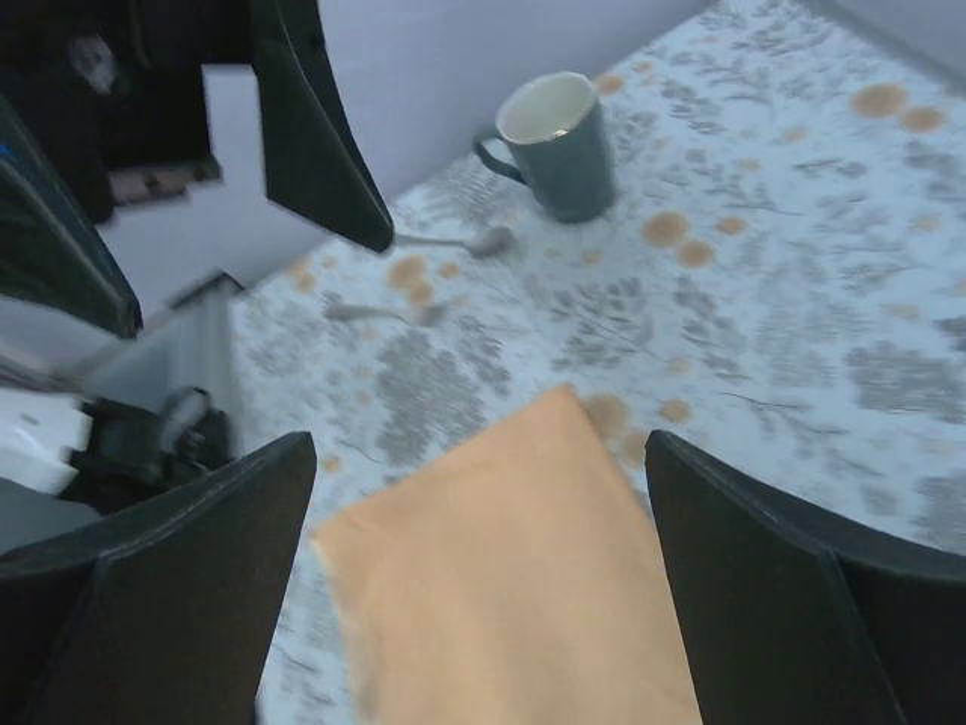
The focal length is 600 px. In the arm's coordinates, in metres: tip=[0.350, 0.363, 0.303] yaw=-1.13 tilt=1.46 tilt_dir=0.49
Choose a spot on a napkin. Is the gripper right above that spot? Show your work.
Napkin: at (501, 592)
Going straight down, the gripper lands at: (658, 628)
Offset right in the image ~ -0.105 m
Offset up in the image ~ 0.031 m
Image right, in the arm's axes = (cos(yaw), sin(yaw)) = (cos(-1.13), sin(-1.13)) = (0.427, -0.904)
Image up, in the arm's axes = (-sin(yaw), cos(yaw)) = (0.904, 0.427)
Move = offset right * image right + offset up * image up = -0.105 * (0.427, -0.904) + 0.031 * (0.904, 0.427) = (-0.017, 0.108) m
Target = tip + move = (0.350, 0.363) + (-0.017, 0.108) = (0.333, 0.471) m
Length of the move = sqrt((-0.017)**2 + 0.108**2) = 0.109 m
Lined up (within 0.02 m)? 0.109 >= 0.02, so no
